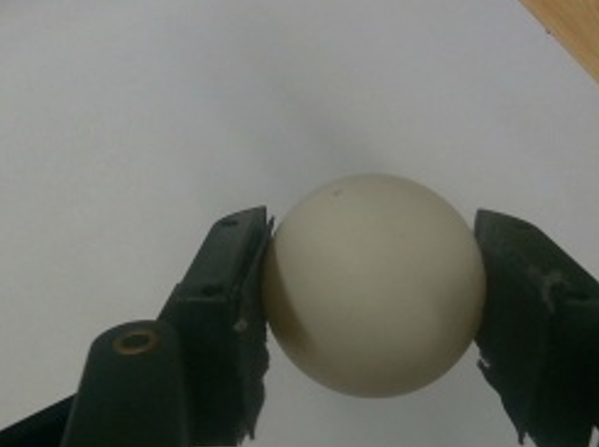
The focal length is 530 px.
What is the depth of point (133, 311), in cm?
25.1
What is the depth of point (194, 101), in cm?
29.3
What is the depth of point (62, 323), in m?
0.245
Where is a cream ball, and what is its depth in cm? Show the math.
Location: (370, 284)
Edge pixels: (267, 259), (478, 312)
Size in the image = √((478 - 267)² + (312 - 259)²) = 218 px
Actual size ≈ 3.7 cm
Depth = focal length × actual size / size in the image = 530 × 3.7 / 218 = 9.0 cm
